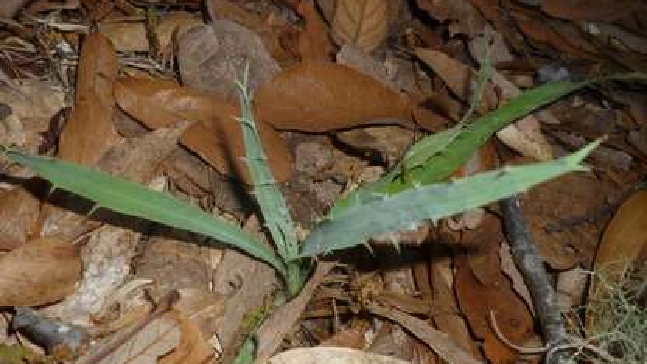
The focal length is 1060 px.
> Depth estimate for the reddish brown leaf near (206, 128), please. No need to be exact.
41 cm
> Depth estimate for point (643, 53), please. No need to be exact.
50 cm
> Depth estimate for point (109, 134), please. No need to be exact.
41 cm
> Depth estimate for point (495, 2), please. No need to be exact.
50 cm
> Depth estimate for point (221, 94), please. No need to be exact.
42 cm
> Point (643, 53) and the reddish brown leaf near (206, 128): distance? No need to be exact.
22 cm
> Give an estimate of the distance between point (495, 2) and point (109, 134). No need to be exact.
20 cm
